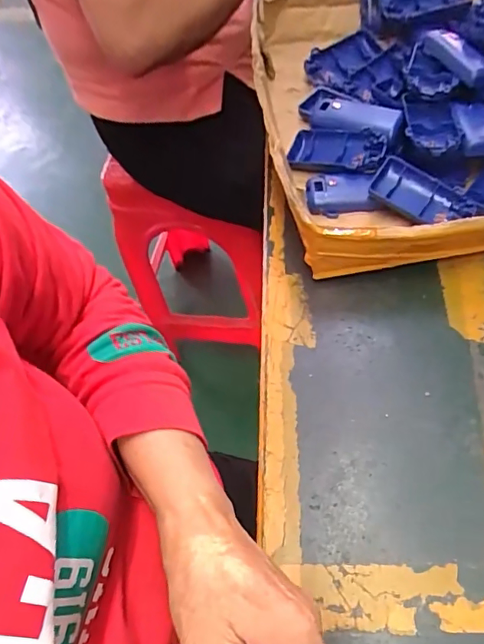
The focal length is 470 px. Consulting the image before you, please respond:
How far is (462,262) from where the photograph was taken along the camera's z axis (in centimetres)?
42.7

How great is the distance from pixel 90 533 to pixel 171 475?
0.050 metres

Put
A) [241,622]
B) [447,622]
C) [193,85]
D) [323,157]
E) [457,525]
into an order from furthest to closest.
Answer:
[193,85] → [323,157] → [457,525] → [447,622] → [241,622]

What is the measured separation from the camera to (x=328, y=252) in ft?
1.351

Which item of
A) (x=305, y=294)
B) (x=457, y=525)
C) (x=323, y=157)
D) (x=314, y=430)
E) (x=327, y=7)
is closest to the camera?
(x=457, y=525)

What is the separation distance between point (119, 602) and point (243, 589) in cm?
11.0

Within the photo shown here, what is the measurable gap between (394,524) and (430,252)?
0.235 metres

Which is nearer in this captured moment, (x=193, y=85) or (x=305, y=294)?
(x=305, y=294)

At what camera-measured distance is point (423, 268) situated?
1.418ft

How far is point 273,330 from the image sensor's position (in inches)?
16.47

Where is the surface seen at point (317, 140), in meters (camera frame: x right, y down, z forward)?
(0.083, -0.165, 0.526)

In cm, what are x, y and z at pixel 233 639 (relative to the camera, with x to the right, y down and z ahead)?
(-0.6, 14.7, 19.2)

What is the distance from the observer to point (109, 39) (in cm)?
64.0

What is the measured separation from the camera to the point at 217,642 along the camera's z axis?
0.191 meters

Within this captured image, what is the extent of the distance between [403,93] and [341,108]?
62 millimetres

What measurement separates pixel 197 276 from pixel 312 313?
114.9 cm

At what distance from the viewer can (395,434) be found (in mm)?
339

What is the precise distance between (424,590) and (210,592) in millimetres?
153

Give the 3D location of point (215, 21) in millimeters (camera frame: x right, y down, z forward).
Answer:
(-13, -289, 609)

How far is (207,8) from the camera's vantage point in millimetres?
591

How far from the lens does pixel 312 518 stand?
1.016ft

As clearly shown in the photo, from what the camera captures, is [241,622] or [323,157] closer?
[241,622]

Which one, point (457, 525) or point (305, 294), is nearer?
point (457, 525)
